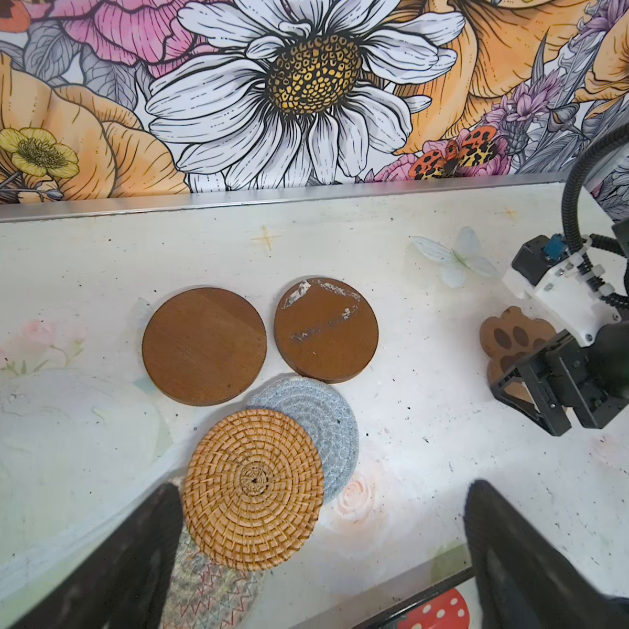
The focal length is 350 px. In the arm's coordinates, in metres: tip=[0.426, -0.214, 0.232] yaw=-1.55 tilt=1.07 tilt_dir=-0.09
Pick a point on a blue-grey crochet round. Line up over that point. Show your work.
Blue-grey crochet round: pixel (326, 415)
Going straight down, the gripper lands at: (267, 542)
Offset right in the picture ~ 0.046 m
Offset up in the picture ~ 0.092 m
Picture right, in the arm's axes = (cos(yaw), sin(yaw)) = (cos(-1.55), sin(-1.55)) = (0.021, -1.000)
Picture up, in the arm's axes = (-sin(yaw), cos(yaw)) = (1.000, 0.021)
Move = offset right * picture right + offset up * picture up = 0.046 * (0.021, -1.000) + 0.092 * (1.000, 0.021) = (0.093, -0.044) m
New position = tip + move = (0.426, -0.214) + (0.093, -0.044) = (0.519, -0.258) m
Length of the move = sqrt(0.093**2 + (-0.044)**2) = 0.103 m
Lined up before moving (within 0.02 m)? 0.103 >= 0.02, so no
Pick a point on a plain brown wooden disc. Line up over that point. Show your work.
Plain brown wooden disc: pixel (203, 347)
Going straight down, the gripper lands at: (267, 542)
Offset right in the picture ~ -0.070 m
Offset up in the picture ~ 0.142 m
Picture right, in the arm's axes = (cos(yaw), sin(yaw)) = (cos(-1.55), sin(-1.55)) = (0.021, -1.000)
Picture up, in the arm's axes = (-sin(yaw), cos(yaw)) = (1.000, 0.021)
Move = offset right * picture right + offset up * picture up = -0.070 * (0.021, -1.000) + 0.142 * (1.000, 0.021) = (0.141, 0.073) m
New position = tip + move = (0.426, -0.214) + (0.141, 0.073) = (0.567, -0.141) m
Length of the move = sqrt(0.141**2 + 0.073**2) = 0.159 m
Lined up before moving (within 0.02 m)? 0.159 >= 0.02, so no
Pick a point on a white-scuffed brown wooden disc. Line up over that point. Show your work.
White-scuffed brown wooden disc: pixel (326, 328)
Going straight down, the gripper lands at: (267, 542)
Offset right in the picture ~ 0.046 m
Offset up in the picture ~ 0.173 m
Picture right, in the arm's axes = (cos(yaw), sin(yaw)) = (cos(-1.55), sin(-1.55)) = (0.021, -1.000)
Picture up, in the arm's axes = (-sin(yaw), cos(yaw)) = (1.000, 0.021)
Move = offset right * picture right + offset up * picture up = 0.046 * (0.021, -1.000) + 0.173 * (1.000, 0.021) = (0.174, -0.042) m
New position = tip + move = (0.426, -0.214) + (0.174, -0.042) = (0.600, -0.256) m
Length of the move = sqrt(0.174**2 + (-0.042)**2) = 0.179 m
Lined up before moving (within 0.02 m)? 0.179 >= 0.02, so no
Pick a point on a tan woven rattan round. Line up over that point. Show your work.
Tan woven rattan round: pixel (253, 488)
Going straight down, the gripper lands at: (267, 542)
Offset right in the picture ~ -0.013 m
Offset up in the picture ~ 0.033 m
Picture right, in the arm's axes = (cos(yaw), sin(yaw)) = (cos(-1.55), sin(-1.55)) = (0.021, -1.000)
Picture up, in the arm's axes = (-sin(yaw), cos(yaw)) = (1.000, 0.021)
Move = offset right * picture right + offset up * picture up = -0.013 * (0.021, -1.000) + 0.033 * (1.000, 0.021) = (0.033, 0.014) m
New position = tip + move = (0.426, -0.214) + (0.033, 0.014) = (0.459, -0.200) m
Length of the move = sqrt(0.033**2 + 0.014**2) = 0.036 m
Lined up before moving (within 0.02 m)? 0.036 >= 0.02, so no
